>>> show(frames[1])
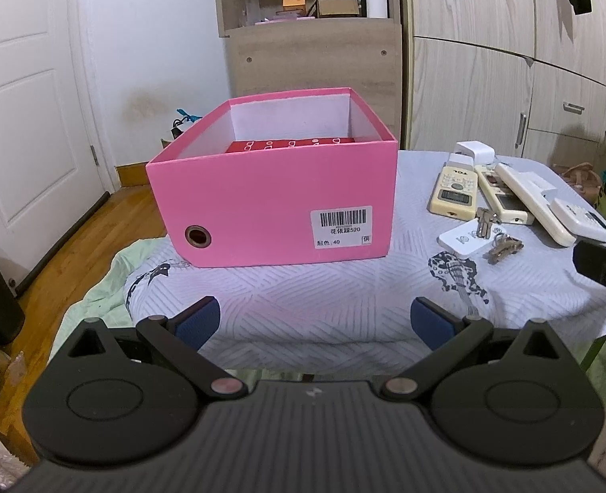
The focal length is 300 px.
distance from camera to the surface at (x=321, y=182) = 22.0 cm
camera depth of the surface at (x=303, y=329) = 21.3 cm
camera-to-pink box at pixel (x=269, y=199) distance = 23.0 cm
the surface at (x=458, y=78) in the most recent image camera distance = 61.4 cm
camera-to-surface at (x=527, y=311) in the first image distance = 18.8 cm
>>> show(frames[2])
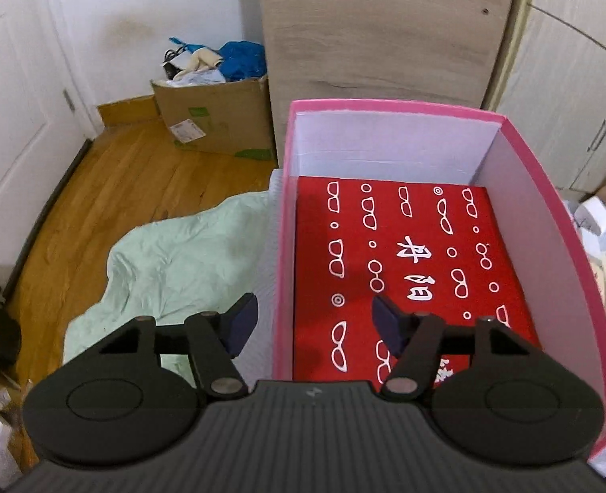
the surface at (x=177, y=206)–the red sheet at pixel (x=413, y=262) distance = 72.1 cm
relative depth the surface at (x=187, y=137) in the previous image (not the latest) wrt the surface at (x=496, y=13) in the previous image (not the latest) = -17.6 cm
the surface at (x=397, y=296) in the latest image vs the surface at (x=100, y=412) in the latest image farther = The surface at (x=397, y=296) in the latest image
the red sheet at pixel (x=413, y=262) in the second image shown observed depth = 23.4 cm
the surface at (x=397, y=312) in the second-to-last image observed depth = 21.3 cm
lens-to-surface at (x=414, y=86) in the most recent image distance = 50.7 cm
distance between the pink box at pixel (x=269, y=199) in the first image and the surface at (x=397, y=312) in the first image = 13.1 cm
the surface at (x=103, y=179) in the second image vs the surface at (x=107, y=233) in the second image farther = The surface at (x=103, y=179) in the second image
